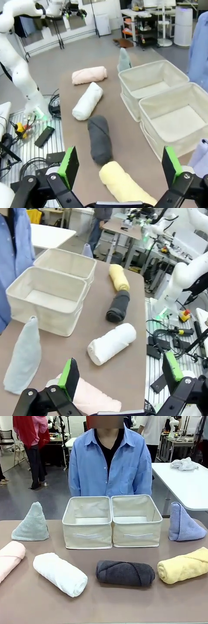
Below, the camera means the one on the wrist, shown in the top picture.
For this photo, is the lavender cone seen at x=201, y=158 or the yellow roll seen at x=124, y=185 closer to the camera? The lavender cone is in front.
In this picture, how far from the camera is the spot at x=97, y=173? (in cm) The camera is 55.0cm from the spot at x=97, y=173.
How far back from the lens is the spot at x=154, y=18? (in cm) Its depth is about 265.9cm.
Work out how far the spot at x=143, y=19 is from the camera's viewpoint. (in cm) 265.0cm from the camera.
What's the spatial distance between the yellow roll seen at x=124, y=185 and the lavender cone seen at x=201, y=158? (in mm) Best guess: 238mm.
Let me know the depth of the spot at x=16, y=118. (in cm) Roughly 109.0cm.
